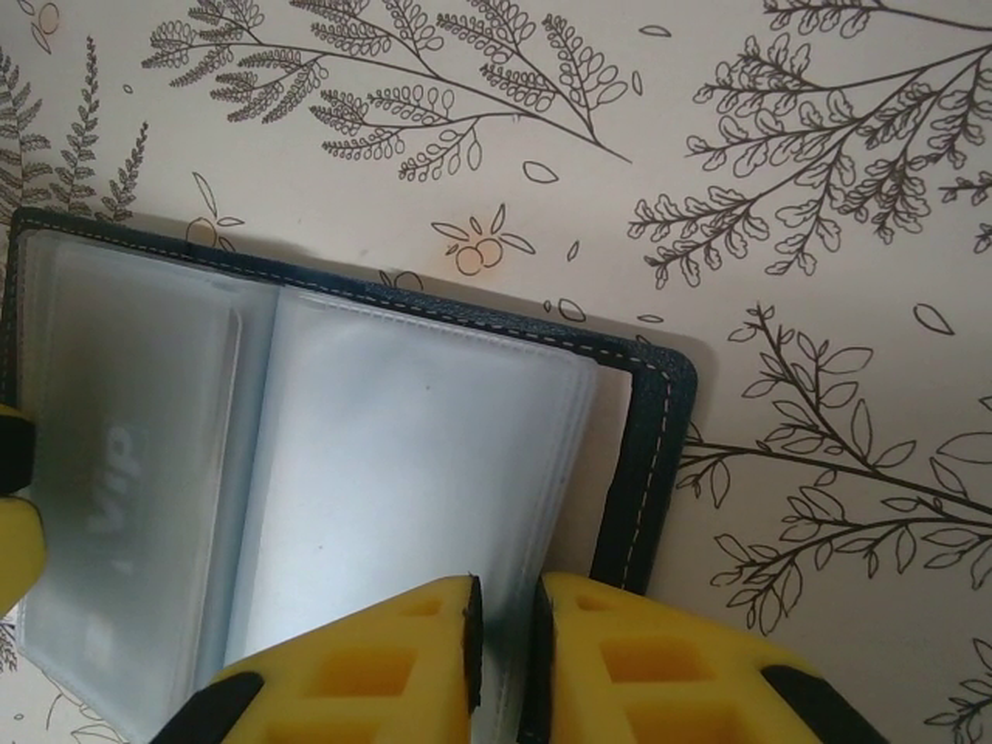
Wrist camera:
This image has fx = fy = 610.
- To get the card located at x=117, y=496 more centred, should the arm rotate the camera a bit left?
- Yes
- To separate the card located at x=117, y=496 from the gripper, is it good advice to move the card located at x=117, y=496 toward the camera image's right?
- No
